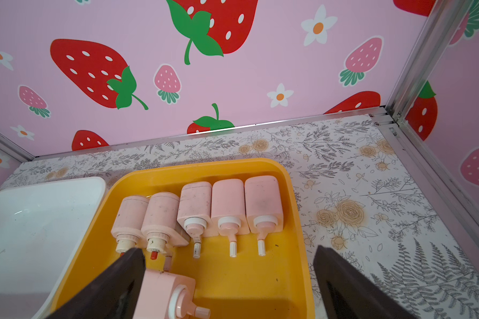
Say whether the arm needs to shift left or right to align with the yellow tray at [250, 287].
Right.
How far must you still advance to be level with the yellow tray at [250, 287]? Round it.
Roughly 10 cm ahead of the tips.
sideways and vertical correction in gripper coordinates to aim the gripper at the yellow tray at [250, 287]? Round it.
Move the gripper 3 cm to the right and 20 cm down.
